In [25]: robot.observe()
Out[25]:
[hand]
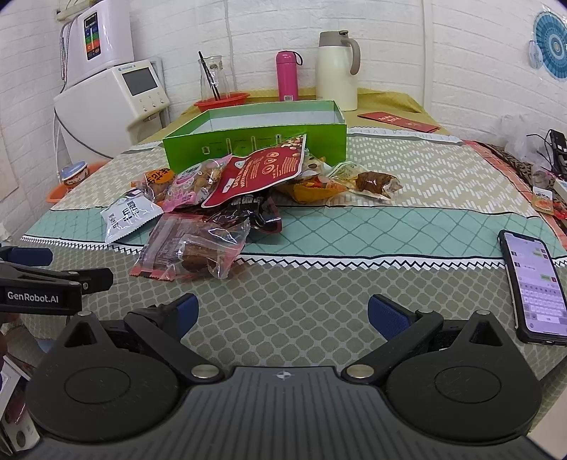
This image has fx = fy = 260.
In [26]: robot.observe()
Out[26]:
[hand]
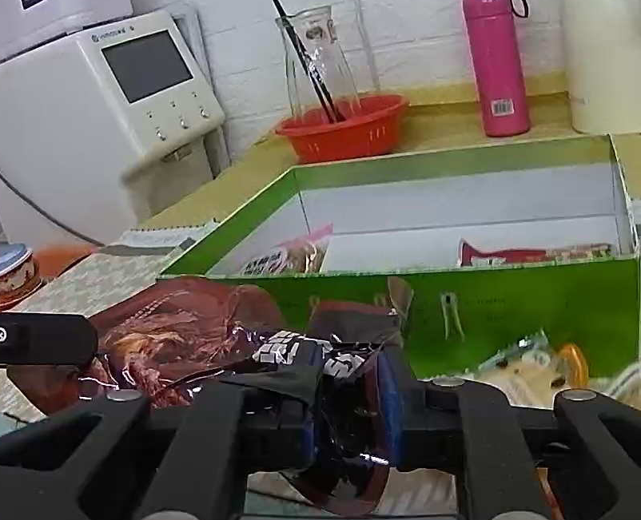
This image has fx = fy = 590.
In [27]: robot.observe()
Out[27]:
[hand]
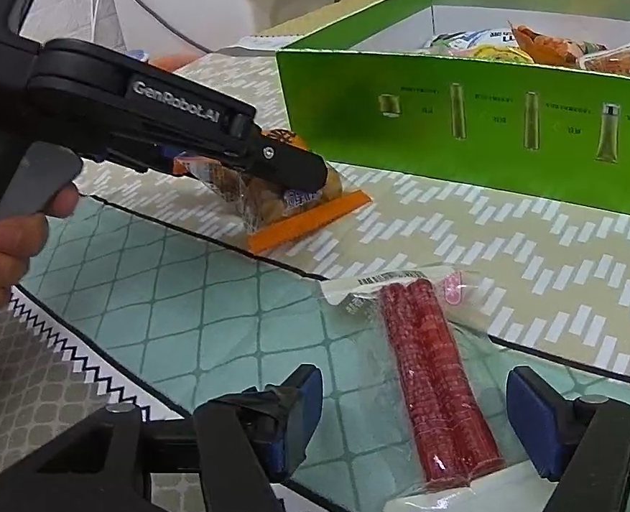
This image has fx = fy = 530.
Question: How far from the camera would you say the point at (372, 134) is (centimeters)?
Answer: 28.4

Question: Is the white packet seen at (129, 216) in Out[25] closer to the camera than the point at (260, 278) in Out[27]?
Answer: nope

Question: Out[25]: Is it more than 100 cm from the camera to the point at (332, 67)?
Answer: nope

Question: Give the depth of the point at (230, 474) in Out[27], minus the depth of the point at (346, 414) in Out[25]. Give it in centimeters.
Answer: 3.1

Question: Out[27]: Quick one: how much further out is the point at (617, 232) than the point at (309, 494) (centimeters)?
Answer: 6.1

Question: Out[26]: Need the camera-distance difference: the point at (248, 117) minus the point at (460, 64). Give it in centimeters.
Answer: 19.4

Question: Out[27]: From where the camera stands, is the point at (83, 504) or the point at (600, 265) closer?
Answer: point at (83, 504)

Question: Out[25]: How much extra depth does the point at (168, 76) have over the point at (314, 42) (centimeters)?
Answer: 12.0

